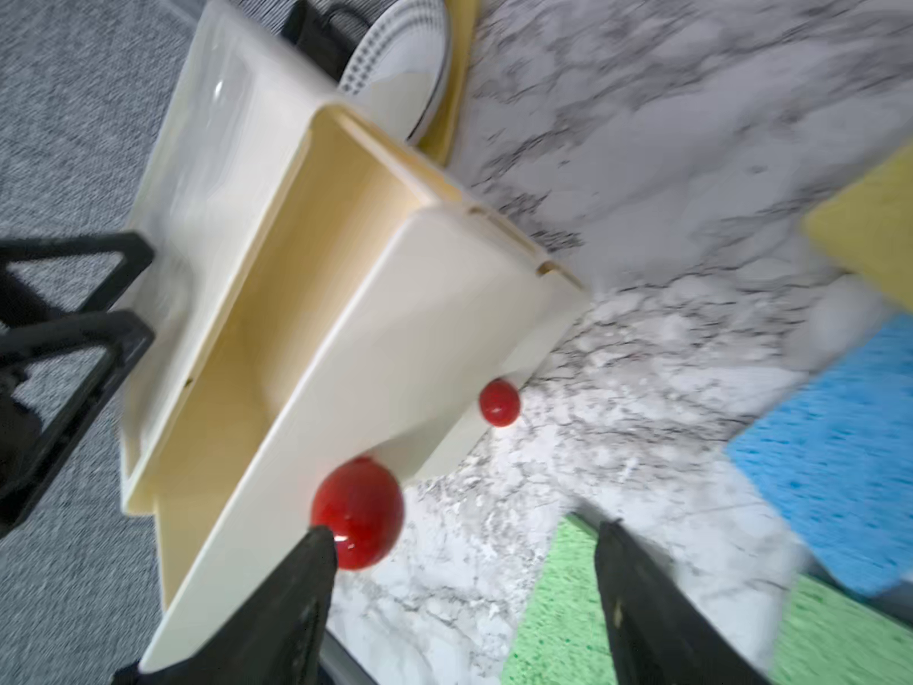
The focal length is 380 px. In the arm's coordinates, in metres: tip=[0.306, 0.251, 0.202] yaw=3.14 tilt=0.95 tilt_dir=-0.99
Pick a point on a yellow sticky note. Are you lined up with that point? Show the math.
Yellow sticky note: pixel (885, 238)
Where the gripper would land if lowered vertically: (656, 493)
Error right in the image ≈ 0.121 m
Error up in the image ≈ 0.114 m
Image right, in the arm's axes = (cos(yaw), sin(yaw)) = (cos(3.14), sin(3.14)) = (-1.000, 0.002)
Image up, in the arm's axes = (-sin(yaw), cos(yaw)) = (-0.002, -1.000)
Move = error right · image right + error up · image up = 0.121 · (-1.000, 0.002) + 0.114 · (-0.002, -1.000) = (-0.121, -0.114) m
Goal = tip + move = (0.306, 0.251) + (-0.121, -0.114) = (0.185, 0.137) m
Distance to move = √((-0.121)² + (-0.114)²) = 0.166 m
Lined up (within 0.02 m)? 0.166 ≥ 0.02, so no
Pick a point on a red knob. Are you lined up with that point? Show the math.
Red knob: pixel (356, 500)
Where the gripper would land if lowered vertically: (656, 493)
Error right in the image ≈ -0.040 m
Error up in the image ≈ 0.008 m
Image right, in the arm's axes = (cos(yaw), sin(yaw)) = (cos(3.14), sin(3.14)) = (-1.000, 0.002)
Image up, in the arm's axes = (-sin(yaw), cos(yaw)) = (-0.002, -1.000)
Move = error right · image right + error up · image up = -0.040 · (-1.000, 0.002) + 0.008 · (-0.002, -1.000) = (0.040, -0.008) m
Goal = tip + move = (0.306, 0.251) + (0.040, -0.008) = (0.346, 0.243) m
Distance to move = √(0.040² + (-0.008)²) = 0.041 m
Lined up (within 0.02 m)? 0.041 ≥ 0.02, so no
